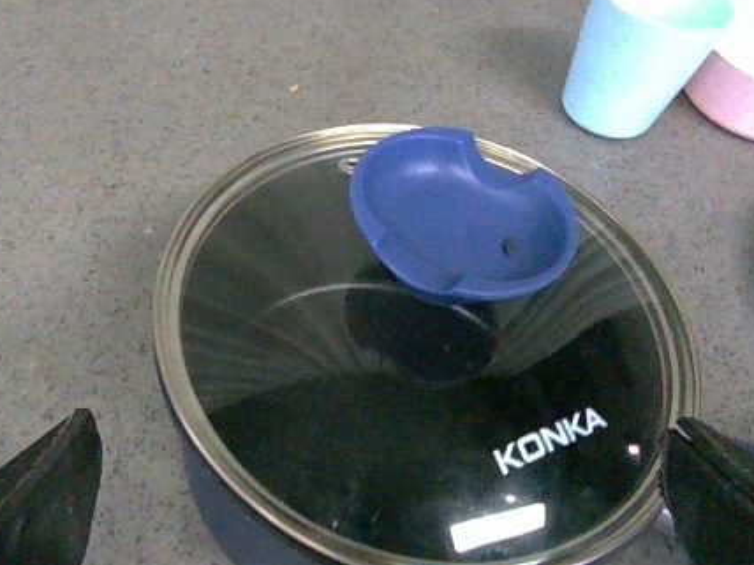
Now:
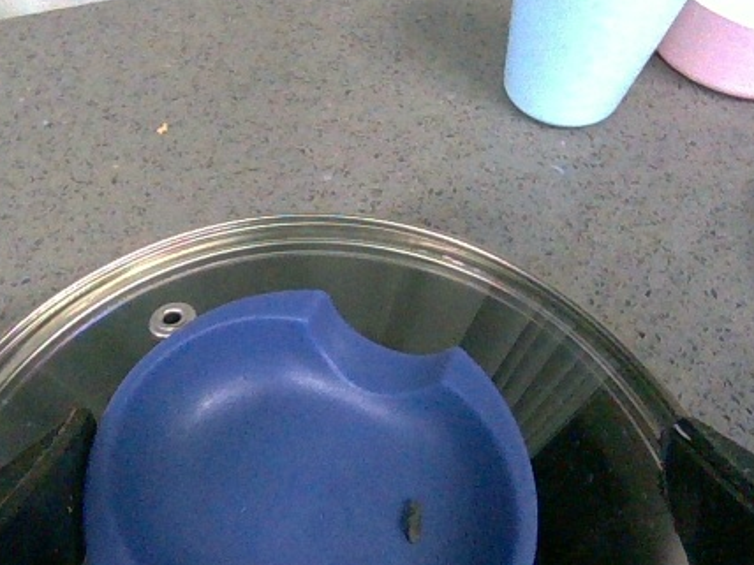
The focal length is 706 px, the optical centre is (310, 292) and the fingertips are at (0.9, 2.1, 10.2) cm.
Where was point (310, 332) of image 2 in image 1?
[462, 149]
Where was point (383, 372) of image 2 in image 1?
[499, 176]
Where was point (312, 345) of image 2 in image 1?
[462, 156]
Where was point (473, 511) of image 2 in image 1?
[544, 241]
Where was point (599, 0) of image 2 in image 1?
[646, 38]
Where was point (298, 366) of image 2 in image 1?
[454, 164]
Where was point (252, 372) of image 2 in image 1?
[431, 161]
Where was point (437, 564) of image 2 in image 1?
[523, 261]
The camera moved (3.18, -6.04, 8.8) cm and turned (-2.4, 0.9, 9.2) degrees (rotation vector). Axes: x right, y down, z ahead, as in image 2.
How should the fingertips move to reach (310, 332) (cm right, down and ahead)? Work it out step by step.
Same point in image 1: (462, 149)
Lens distortion: small
Corrected for the turn = (462, 149) rotated by (2.4, -0.9, -9.2) degrees = (425, 97)
Parallax in y = 97 - 332 = -235 px
Pixels from centre = 97 - 292 = -195 px
Depth = (focal length × move down - pixels from centre × move ahead) / parallax = (706 × (-6.04) - (-195) × 8.8) / (-235) = (-4264.24 - (-1716)) / (-235) = -2548.24 / (-235) = 10.8 cm
Right of the camera = (x - centre x) × depth / focal length = (310 - 310) × 10.8 / 706 = 0.0 cm
Down from the camera = (y - centre y) × depth / focal length = (332 - 292) × 10.8 / 706 = 0.6 cm
From the fingertips = (right, down, depth) - fingertips = (0.0, 0.6, 10.8) - (0.9, 2.1, 10.2) = (-0.9, -1.5, 0.6) cm
Between the fingers? maybe
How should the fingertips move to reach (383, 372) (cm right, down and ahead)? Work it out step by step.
Same point in image 1: (499, 176)
Lens distortion: small
Corrected for the turn = (499, 176) rotated by (2.4, -0.9, -9.2) degrees = (465, 118)
Parallax in y = 118 - 372 = -254 px
Pixels from centre = 118 - 292 = -174 px
Depth = (focal length × move down - pixels from centre × move ahead) / parallax = (706 × (-6.04) - (-174) × 8.8) / (-254) = (-4264.24 - (-1531.2)) / (-254) = -2733.04 / (-254) = 10.8 cm
Right of the camera = (x - centre x) × depth / focal length = (383 - 310) × 10.8 / 706 = 1.1 cm
Down from the camera = (y - centre y) × depth / focal length = (372 - 292) × 10.8 / 706 = 1.2 cm
From the fingertips = (right, down, depth) - fingertips = (1.1, 1.2, 10.8) - (0.9, 2.1, 10.2) = (0.2, -0.9, 0.6) cm
Between the fingers? maybe
